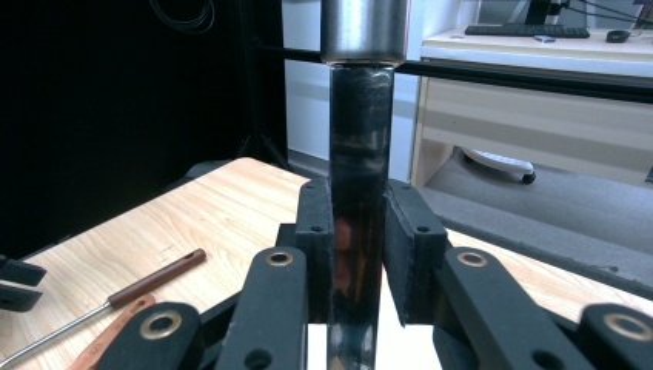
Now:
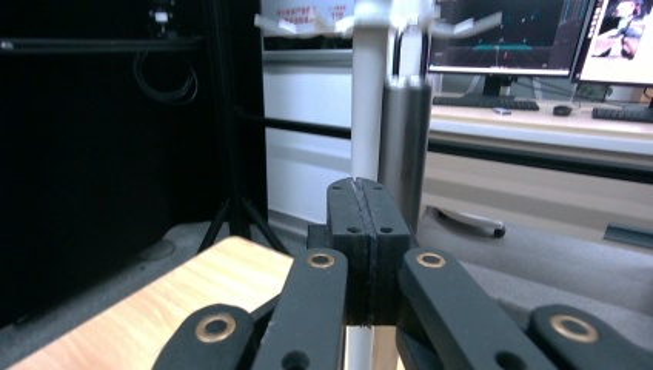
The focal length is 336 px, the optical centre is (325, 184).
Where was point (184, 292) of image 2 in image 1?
[194, 202]
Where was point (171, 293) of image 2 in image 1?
[182, 203]
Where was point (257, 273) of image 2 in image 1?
[267, 189]
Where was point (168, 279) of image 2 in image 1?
[180, 192]
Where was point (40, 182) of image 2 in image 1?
[65, 110]
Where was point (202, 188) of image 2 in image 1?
[223, 125]
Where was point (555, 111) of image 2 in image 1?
[608, 37]
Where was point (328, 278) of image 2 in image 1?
on the gripper
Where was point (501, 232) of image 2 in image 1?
[530, 177]
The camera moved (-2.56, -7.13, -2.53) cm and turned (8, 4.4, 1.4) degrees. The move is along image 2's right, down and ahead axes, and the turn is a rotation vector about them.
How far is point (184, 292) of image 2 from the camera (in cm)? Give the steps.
Same point in image 1: (194, 202)
Lens distortion: small
Without the rotation = (194, 202) rotated by (-8, -4.4, -1.4) degrees = (162, 255)
Shift in y = 255 - 292 = -37 px
Pixels from centre = 255 - 184 = 71 px
Depth = (focal length * move down - pixels from centre * move ahead) / shift = (336 * (-7.13) - 71 * (-2.53)) / (-37) = (-2395.68 - (-179.63)) / (-37) = -2216.05 / (-37) = 59.9 cm
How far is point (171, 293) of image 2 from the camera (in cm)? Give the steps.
Same point in image 1: (182, 203)
Lens distortion: small
Without the rotation = (182, 203) rotated by (-8, -4.4, -1.4) degrees = (148, 256)
Shift in y = 256 - 293 = -37 px
Pixels from centre = 256 - 184 = 72 px
Depth = (focal length * move down - pixels from centre * move ahead) / shift = (336 * (-7.13) - 72 * (-2.53)) / (-37) = (-2395.68 - (-182.16)) / (-37) = -2213.52 / (-37) = 59.8 cm
